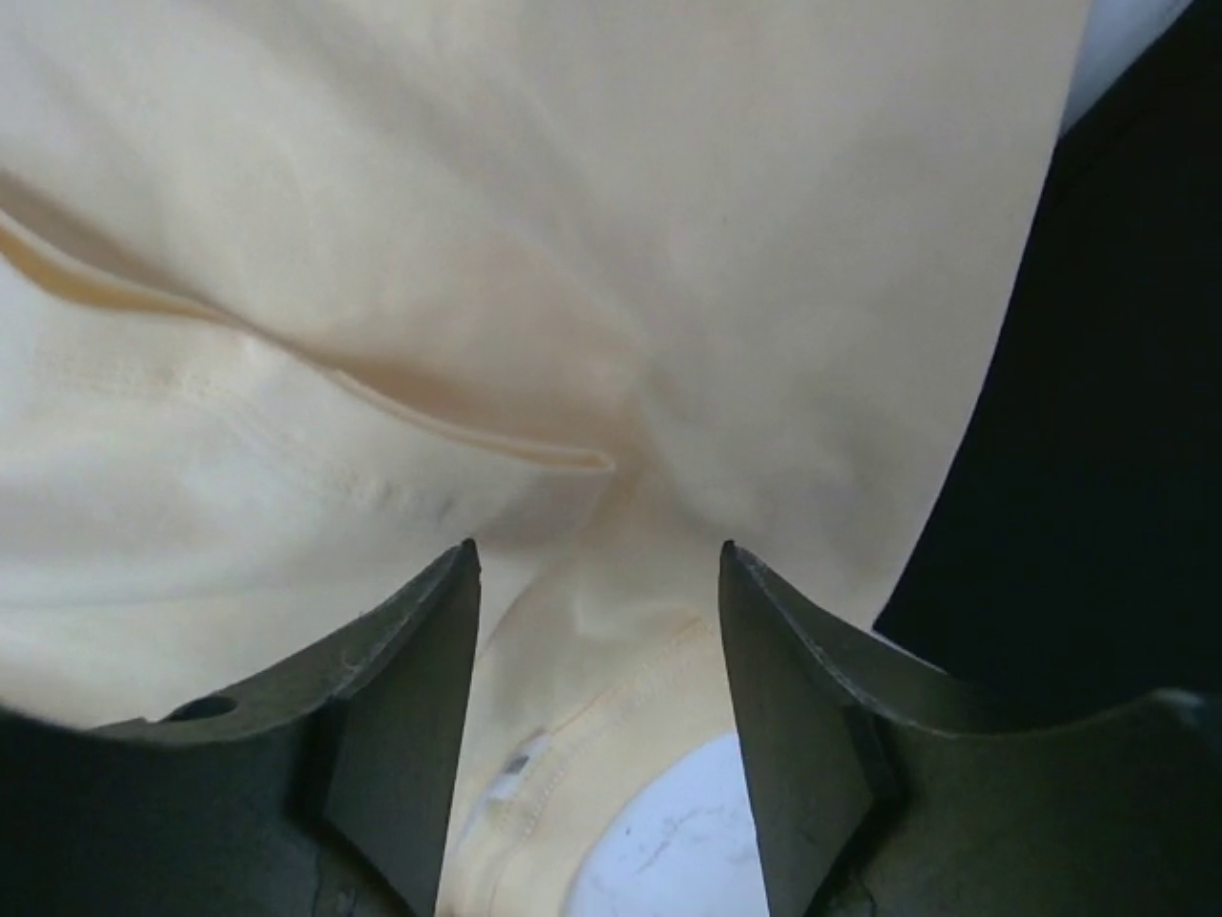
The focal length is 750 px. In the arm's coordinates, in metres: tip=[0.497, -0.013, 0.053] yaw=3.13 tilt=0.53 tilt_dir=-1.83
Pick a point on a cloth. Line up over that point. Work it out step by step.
Cloth: at (600, 291)
Where the gripper would land: (583, 514)
Gap right in the image: about 0.003 m
Gap up in the image: about 0.050 m
Image right, in the arm's axes = (cos(yaw), sin(yaw)) = (cos(3.13), sin(3.13)) = (-1.000, 0.012)
Image up, in the arm's axes = (-sin(yaw), cos(yaw)) = (-0.012, -1.000)
Move = gap right * image right + gap up * image up = 0.003 * (-1.000, 0.012) + 0.050 * (-0.012, -1.000) = (-0.004, -0.050) m
Target = tip + move = (0.497, -0.013) + (-0.004, -0.050) = (0.493, -0.063) m
Length of the move = sqrt((-0.004)^2 + (-0.050)^2) = 0.050 m
Already lined up (within 0.02 m)? 0.050 >= 0.02, so no
